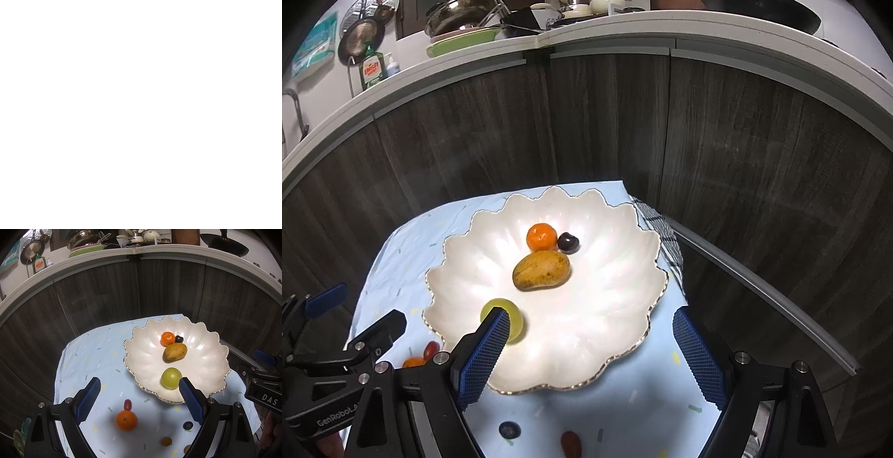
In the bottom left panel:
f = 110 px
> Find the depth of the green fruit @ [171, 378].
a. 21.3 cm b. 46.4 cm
a
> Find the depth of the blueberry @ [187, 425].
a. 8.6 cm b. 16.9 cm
b
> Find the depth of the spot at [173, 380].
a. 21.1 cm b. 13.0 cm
a
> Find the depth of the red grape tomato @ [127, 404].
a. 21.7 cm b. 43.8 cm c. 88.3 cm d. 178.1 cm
a
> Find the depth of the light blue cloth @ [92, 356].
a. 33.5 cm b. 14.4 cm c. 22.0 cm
a
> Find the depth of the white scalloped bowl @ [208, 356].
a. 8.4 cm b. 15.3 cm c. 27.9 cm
c
